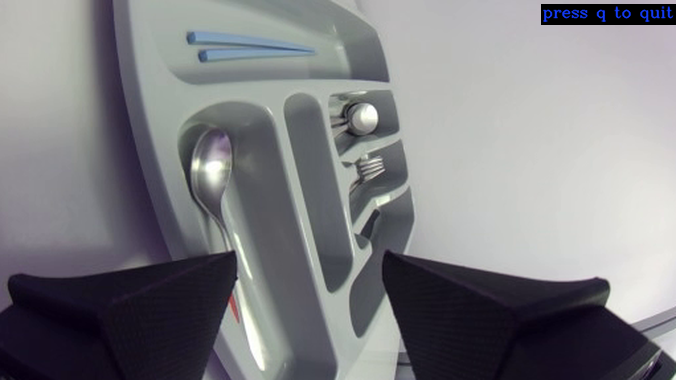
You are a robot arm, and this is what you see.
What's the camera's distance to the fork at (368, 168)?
Estimated at 379 mm.
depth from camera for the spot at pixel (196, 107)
Estimated at 102 mm.
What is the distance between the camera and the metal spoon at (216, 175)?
About 131 mm.
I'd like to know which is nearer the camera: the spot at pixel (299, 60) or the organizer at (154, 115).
The nearer one is the organizer at (154, 115).
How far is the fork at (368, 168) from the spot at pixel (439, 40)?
About 356 mm apart.
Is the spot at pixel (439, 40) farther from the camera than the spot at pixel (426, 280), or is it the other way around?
the spot at pixel (439, 40)
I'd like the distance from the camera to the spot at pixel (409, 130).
Depth: 619 mm.
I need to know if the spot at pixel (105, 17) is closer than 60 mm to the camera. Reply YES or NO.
NO
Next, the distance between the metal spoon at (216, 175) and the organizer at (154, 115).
Approximately 50 mm.
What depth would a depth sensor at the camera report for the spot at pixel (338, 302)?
About 188 mm.
